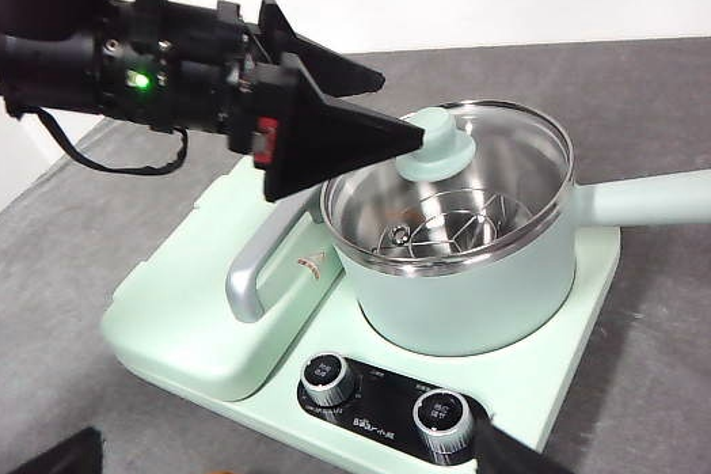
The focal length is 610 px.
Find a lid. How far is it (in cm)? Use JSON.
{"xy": [449, 208], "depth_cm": 38.8}
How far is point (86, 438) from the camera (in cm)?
11.6
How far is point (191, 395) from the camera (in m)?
0.474
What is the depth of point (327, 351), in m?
0.445
